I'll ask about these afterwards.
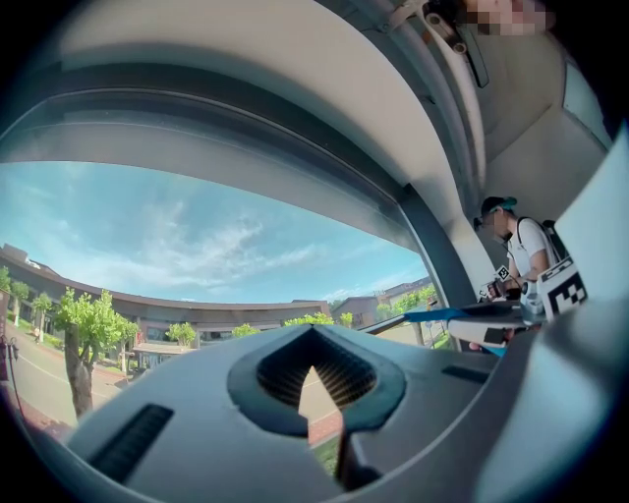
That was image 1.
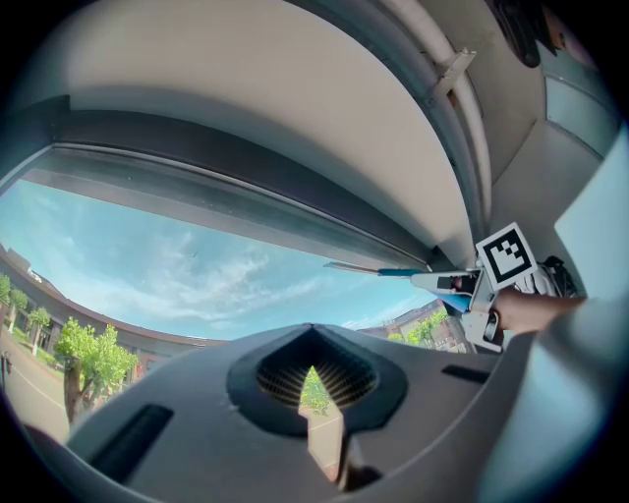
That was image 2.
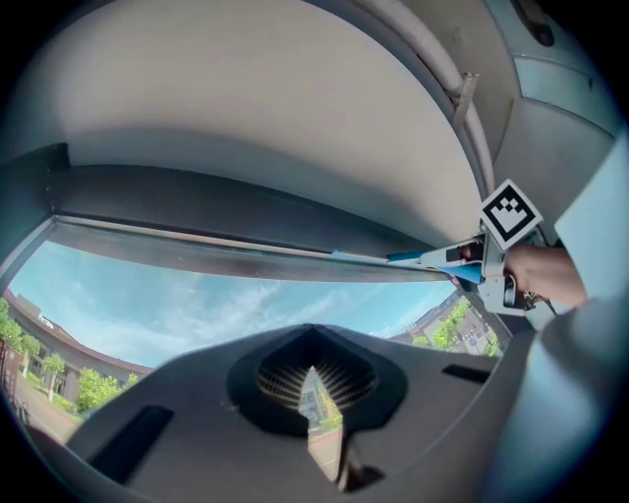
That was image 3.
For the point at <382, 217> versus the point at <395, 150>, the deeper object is the point at <382, 217>.
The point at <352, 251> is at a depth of 26.7 cm.
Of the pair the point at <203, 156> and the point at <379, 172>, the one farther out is the point at <379, 172>.
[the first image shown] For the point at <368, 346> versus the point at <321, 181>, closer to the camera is the point at <368, 346>.
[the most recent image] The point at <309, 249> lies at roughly 23.2 cm from the camera.
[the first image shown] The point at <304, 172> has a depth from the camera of 52.9 cm.
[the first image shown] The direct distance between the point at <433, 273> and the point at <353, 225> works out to 46.9 cm.
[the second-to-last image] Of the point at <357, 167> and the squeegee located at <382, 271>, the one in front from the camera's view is the squeegee located at <382, 271>.
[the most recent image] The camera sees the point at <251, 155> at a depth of 17.1 cm.
